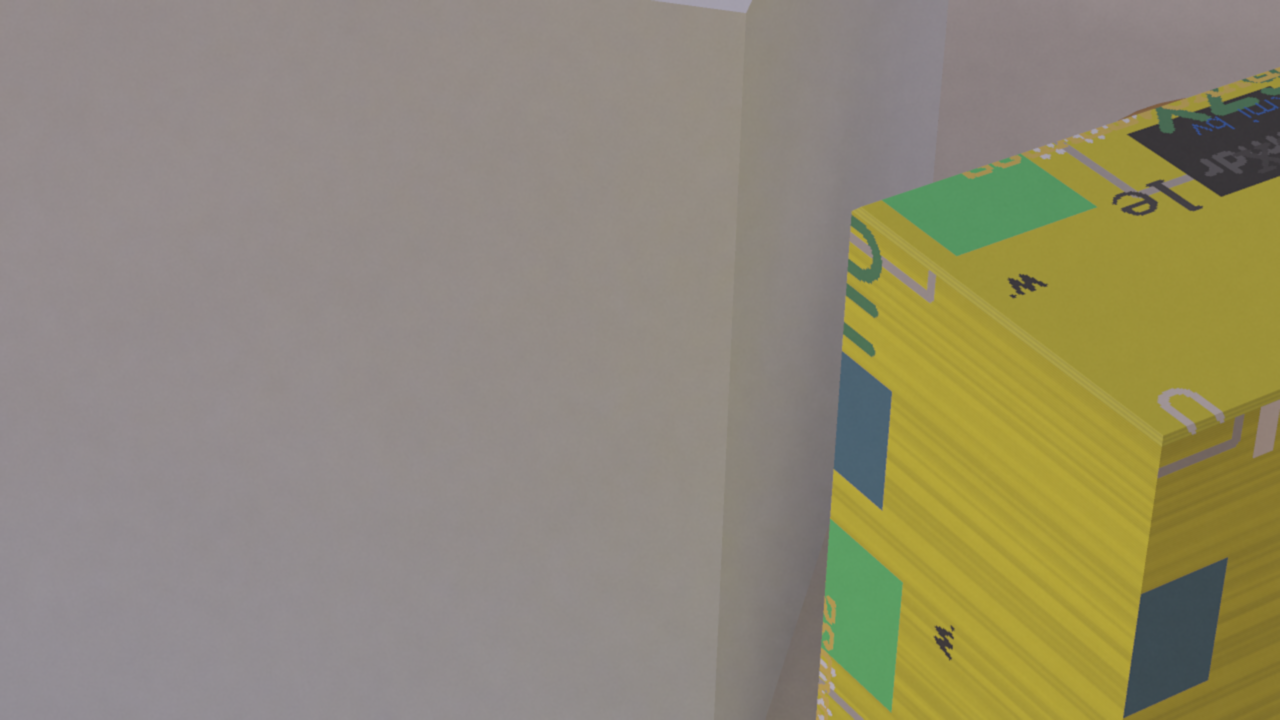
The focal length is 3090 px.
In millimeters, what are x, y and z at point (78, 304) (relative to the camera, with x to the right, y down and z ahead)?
(-114, -11, 631)

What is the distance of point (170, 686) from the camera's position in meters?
0.684

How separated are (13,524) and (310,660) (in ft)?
0.231

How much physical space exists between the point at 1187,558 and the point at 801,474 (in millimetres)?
366

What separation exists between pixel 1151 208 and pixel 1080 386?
1.60 inches

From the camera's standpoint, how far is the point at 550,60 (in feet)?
1.876

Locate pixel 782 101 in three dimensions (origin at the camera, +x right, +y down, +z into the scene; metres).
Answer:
(0.028, -0.051, 0.613)

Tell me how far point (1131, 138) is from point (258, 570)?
0.302 metres

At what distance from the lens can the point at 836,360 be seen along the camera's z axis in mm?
759

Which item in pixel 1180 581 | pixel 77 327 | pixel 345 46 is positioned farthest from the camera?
pixel 77 327

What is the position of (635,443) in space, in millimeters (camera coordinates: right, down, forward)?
(-1, 17, 616)

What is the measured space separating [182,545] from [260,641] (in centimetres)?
2.8

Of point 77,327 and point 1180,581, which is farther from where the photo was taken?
point 77,327

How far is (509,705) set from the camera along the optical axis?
662mm

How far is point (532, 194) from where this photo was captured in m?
0.589

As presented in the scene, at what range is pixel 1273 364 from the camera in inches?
14.23

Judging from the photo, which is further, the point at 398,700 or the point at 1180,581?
the point at 398,700

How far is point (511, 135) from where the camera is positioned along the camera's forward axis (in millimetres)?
583

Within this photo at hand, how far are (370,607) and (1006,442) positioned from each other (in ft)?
0.992

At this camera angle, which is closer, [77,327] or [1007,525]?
[1007,525]

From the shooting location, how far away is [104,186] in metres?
0.613

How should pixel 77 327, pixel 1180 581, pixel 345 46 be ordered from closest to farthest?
pixel 1180 581 → pixel 345 46 → pixel 77 327

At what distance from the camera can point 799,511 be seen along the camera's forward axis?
0.734 meters
